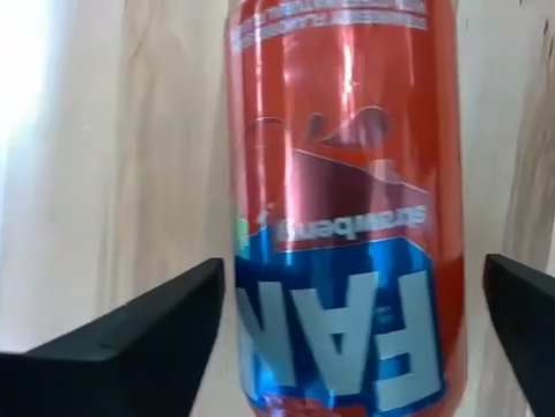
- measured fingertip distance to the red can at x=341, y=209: 3.9 centimeters
